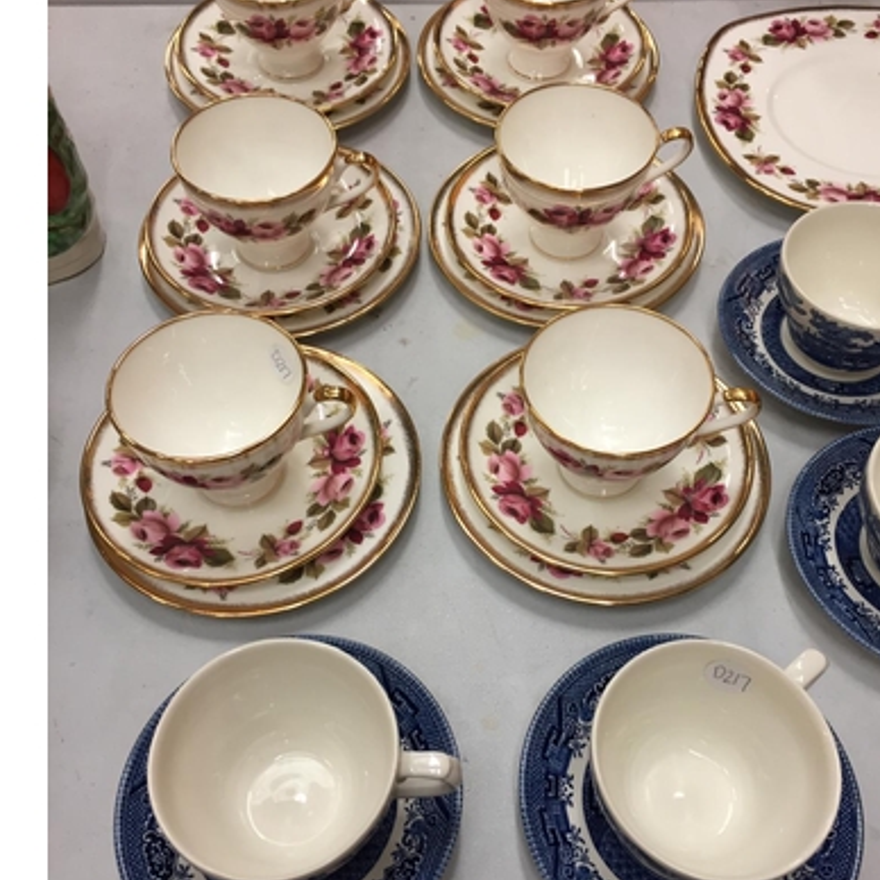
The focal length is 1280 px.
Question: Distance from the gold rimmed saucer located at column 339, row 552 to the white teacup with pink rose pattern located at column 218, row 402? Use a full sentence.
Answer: The vector from the white teacup with pink rose pattern located at column 218, row 402 to the gold rimmed saucer located at column 339, row 552 has a length of 9.8 centimeters.

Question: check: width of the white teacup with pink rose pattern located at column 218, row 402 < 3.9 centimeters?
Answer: no

